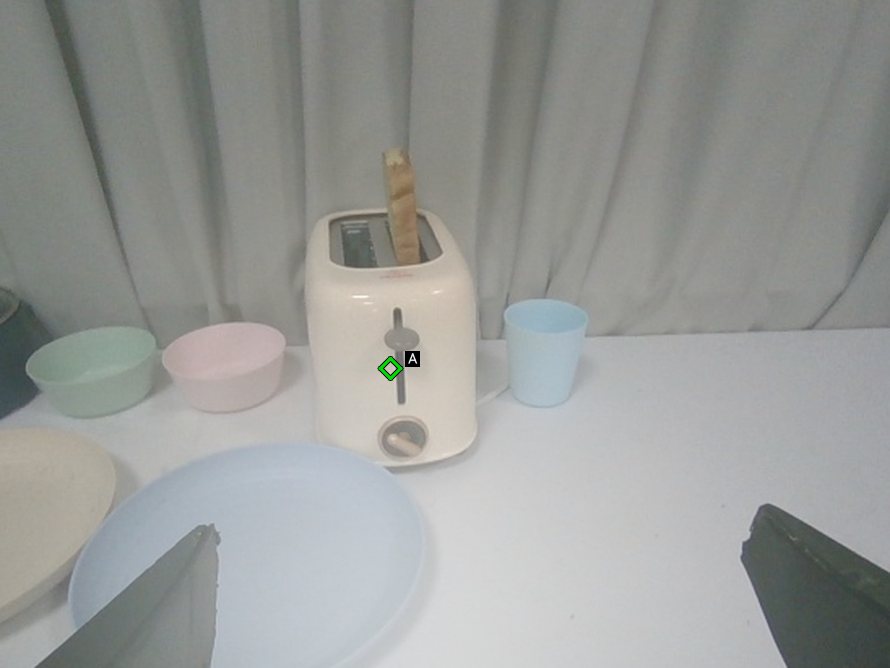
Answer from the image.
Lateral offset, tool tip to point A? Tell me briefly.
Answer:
Looks like 1.9 cm to the left.
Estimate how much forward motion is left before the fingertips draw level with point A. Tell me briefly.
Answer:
I'd say 34.1 cm.
